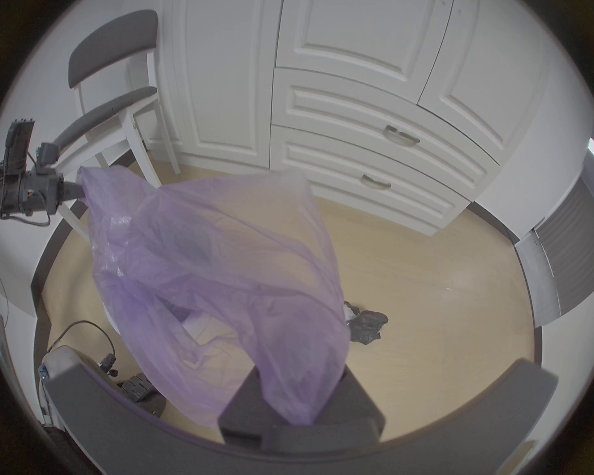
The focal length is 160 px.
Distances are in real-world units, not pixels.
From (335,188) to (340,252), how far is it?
253 mm

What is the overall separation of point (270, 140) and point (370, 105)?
1.110 ft

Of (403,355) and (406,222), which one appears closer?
(403,355)

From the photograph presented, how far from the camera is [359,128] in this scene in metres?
0.396

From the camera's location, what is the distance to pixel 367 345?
1.218ft

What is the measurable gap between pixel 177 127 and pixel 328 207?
29.76 inches

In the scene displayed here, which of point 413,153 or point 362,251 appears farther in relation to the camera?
point 362,251

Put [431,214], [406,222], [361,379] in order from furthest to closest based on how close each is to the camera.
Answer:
[406,222] > [431,214] > [361,379]

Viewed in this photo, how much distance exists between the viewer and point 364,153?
0.451 m

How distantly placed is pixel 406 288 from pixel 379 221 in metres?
0.295

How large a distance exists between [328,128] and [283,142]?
0.160 metres

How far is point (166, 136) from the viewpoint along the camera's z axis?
49.3 cm

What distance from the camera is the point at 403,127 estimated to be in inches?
13.66

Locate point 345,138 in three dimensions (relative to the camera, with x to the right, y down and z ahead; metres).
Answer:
(0.150, -0.304, 0.432)

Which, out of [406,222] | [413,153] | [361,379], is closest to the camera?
[361,379]

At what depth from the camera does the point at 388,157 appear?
433 millimetres

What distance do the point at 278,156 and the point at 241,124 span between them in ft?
0.595

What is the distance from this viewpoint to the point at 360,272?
497 mm

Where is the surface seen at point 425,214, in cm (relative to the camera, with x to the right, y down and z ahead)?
(52.5, -9.4, 54.6)

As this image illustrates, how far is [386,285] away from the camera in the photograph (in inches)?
18.89

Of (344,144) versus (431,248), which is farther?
(431,248)

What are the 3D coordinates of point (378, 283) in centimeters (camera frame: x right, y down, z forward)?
(26.7, 14.8, 48.2)

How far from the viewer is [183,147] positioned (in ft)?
1.967
